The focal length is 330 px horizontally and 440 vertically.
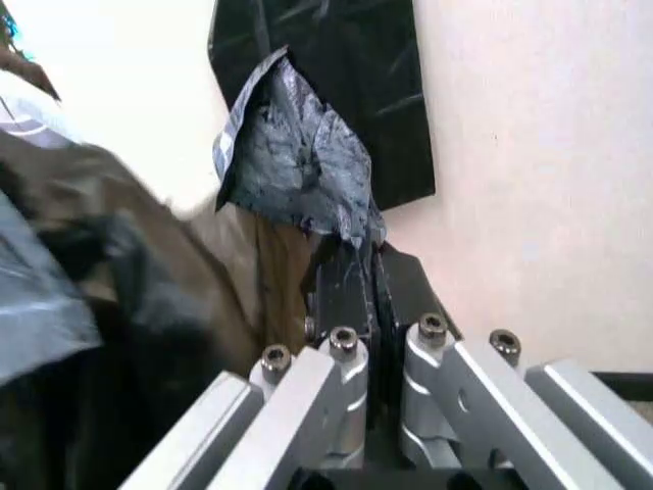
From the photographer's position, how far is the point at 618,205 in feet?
1.497

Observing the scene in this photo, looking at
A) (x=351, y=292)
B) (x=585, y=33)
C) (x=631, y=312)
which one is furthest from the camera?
(x=631, y=312)

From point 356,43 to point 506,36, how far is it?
7.26 inches

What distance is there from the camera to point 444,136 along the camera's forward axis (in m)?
0.481

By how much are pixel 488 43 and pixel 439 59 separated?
0.059 meters

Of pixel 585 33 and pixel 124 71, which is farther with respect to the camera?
pixel 124 71

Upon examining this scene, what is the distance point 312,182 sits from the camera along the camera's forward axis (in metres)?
0.129

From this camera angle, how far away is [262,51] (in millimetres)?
470

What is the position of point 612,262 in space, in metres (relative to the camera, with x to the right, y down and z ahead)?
(0.441, 0.017, 0.496)

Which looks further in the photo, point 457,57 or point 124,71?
point 124,71

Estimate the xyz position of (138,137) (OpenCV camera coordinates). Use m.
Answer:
(-0.365, -0.164, 0.653)

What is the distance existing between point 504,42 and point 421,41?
0.327 ft

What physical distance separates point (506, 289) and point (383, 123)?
319 millimetres

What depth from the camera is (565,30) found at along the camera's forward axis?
1.257ft

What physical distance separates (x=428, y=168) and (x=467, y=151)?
2.43 inches

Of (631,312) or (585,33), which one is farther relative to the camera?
(631,312)

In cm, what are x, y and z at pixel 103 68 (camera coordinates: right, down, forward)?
(-40.1, -24.5, 60.1)

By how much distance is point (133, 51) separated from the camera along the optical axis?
567 millimetres

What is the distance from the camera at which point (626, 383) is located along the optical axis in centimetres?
58.1

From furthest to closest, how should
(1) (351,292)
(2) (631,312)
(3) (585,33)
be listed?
(2) (631,312) → (3) (585,33) → (1) (351,292)

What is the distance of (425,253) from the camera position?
1.923 feet

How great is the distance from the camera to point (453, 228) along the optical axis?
547 millimetres

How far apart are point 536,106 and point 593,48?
0.070 meters
